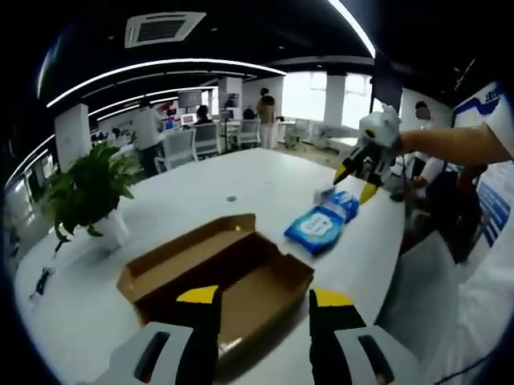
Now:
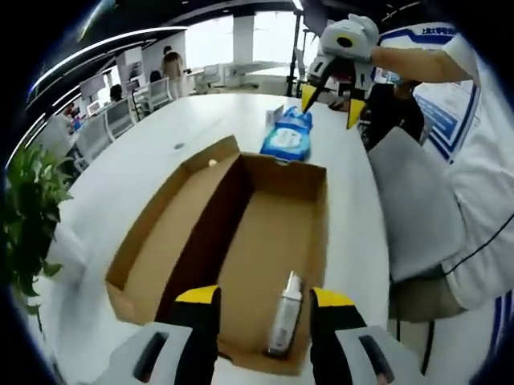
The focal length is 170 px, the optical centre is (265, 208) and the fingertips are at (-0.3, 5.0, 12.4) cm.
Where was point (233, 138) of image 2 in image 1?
[254, 216]
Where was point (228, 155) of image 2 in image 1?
[247, 228]
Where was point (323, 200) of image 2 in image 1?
[302, 296]
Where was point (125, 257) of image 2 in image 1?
[147, 261]
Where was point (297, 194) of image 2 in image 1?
[285, 281]
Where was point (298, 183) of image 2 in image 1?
[288, 272]
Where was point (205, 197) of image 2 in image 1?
[210, 253]
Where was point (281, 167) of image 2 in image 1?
[281, 254]
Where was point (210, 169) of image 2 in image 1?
[233, 233]
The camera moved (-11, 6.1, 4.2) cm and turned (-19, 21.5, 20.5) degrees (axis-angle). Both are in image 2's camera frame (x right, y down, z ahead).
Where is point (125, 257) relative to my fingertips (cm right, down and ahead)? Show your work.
In image 1: (147, 261)
Lens distortion: too large to triangulate
Depth by eye ≈ 21.0 cm
Right of the camera ≈ -24.1 cm
Down from the camera ≈ 8.3 cm
Offset = (right, down, depth) - fingertips = (-24.1, 8.3, 21.0) - (-0.3, 5.0, 12.4) = (-23.8, 3.3, 8.6) cm
Would the fingertips close on that exact spot? no
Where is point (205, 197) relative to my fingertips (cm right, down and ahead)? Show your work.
In image 1: (210, 253)
Lens distortion: small
Corrected for the turn = (210, 253) rotated by (19, -21.5, -20.5) degrees = (146, 230)
Disparity in x = 146 - 205 = -59 px
Pixels from centre = 146 - 265 = -119 px
Depth = (focal length * move right - pixels from centre * move ahead) / disparity = (170 * (-11) - (-119) * 4.2) / (-59) = (-1870 - (-499.8)) / (-59) = -1370.2 / (-59) = 23.2 cm
Right of the camera ≈ -8.6 cm
Down from the camera ≈ -1.6 cm
Offset = (right, down, depth) - fingertips = (-8.6, -1.6, 23.2) - (-0.3, 5.0, 12.4) = (-8.3, -6.6, 10.8) cm
Would the fingertips close on that exact spot? no
